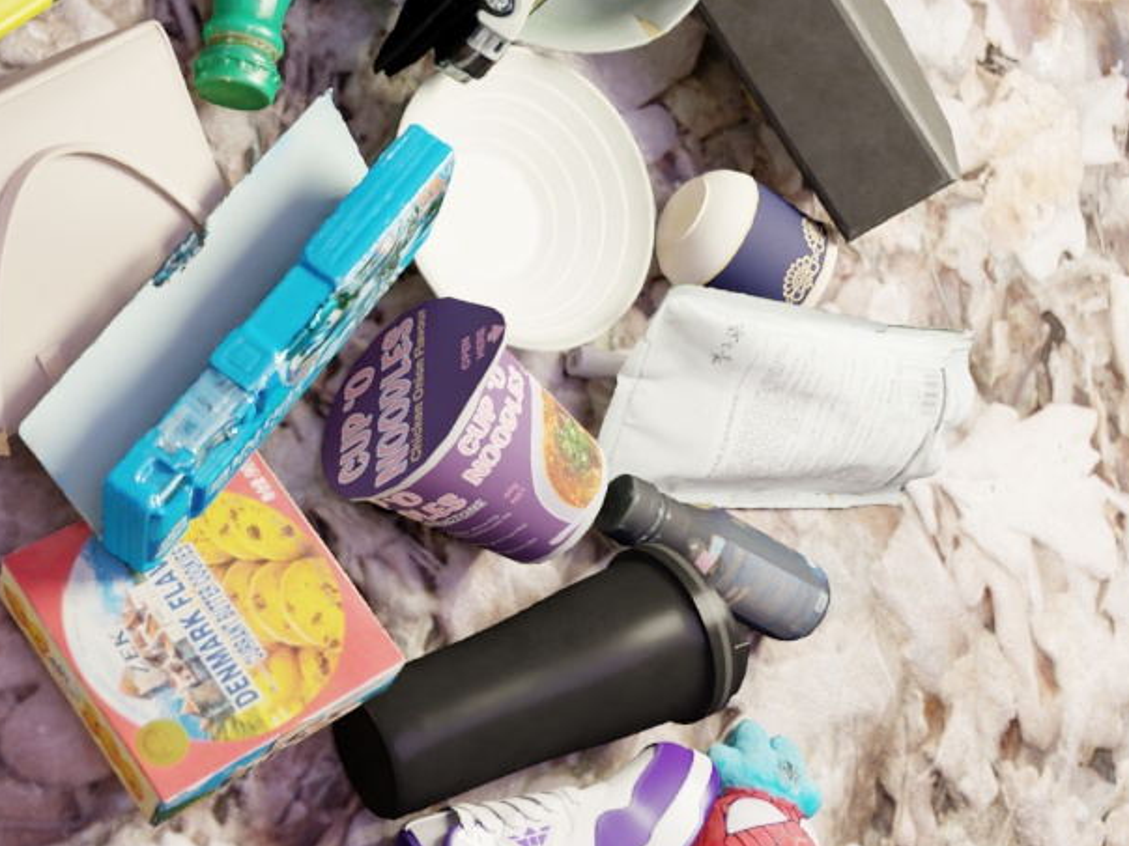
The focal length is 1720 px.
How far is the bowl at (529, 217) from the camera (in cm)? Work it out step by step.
Edges: (519, 46), (521, 350)
Physical size across the line of sight ≈ 17.6 cm
Size in pixels = √((521 - 519)² + (350 - 46)²) = 304 px
Distance from the camera = focal length · physical size / size in pixels = 1720 · 17.6 / 304 = 99.6 cm
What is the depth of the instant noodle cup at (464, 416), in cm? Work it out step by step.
Edges: (337, 392), (605, 491)
Physical size across the line of sight ≈ 15.4 cm
Size in pixels = √((605 - 337)² + (491 - 392)²) = 286 px
Distance from the camera = focal length · physical size / size in pixels = 1720 · 15.4 / 286 = 92.6 cm
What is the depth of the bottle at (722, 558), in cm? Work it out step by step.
Edges: (605, 493), (823, 618)
Physical size across the line of sight ≈ 15.2 cm
Size in pixels = √((823 - 605)² + (618 - 493)²) = 251 px
Distance from the camera = focal length · physical size / size in pixels = 1720 · 15.2 / 251 = 104.2 cm
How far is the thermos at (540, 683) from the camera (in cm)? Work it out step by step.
Edges: (356, 793), (723, 604)
Physical size across the line of sight ≈ 22.5 cm
Size in pixels = √((723 - 356)² + (793 - 604)²) = 413 px
Distance from the camera = focal length · physical size / size in pixels = 1720 · 22.5 / 413 = 93.7 cm
